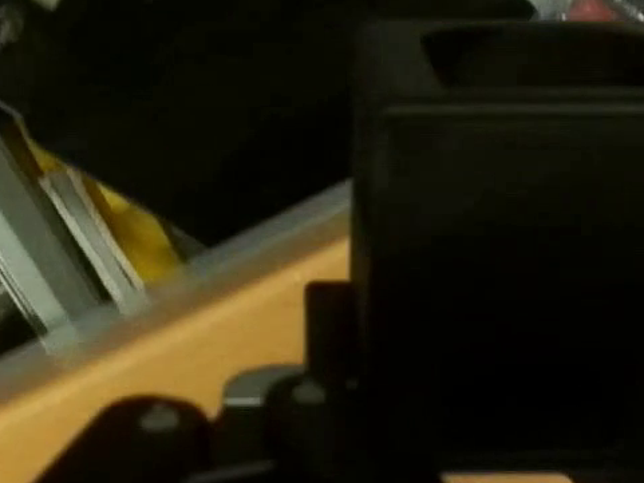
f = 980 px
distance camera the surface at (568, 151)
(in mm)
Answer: 113 mm
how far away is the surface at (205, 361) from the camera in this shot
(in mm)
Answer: 279 mm
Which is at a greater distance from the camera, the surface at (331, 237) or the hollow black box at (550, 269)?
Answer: the surface at (331, 237)
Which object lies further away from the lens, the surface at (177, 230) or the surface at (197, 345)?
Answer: the surface at (177, 230)
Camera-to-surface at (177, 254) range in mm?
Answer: 416 mm
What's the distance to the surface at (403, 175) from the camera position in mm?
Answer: 115 mm
